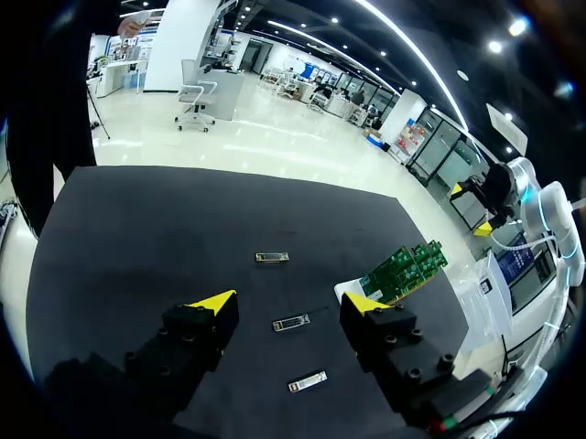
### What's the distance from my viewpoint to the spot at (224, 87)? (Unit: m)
Approximately 2.055 m.

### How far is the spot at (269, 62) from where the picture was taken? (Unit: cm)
Approximately 429.0 cm.

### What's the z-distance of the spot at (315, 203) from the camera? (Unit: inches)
Approximately 19.5 in.

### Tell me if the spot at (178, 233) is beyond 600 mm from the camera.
No.

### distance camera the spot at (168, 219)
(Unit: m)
Approximately 0.283 m.

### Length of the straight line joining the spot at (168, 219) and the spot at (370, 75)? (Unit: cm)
Approximately 680.6 cm.

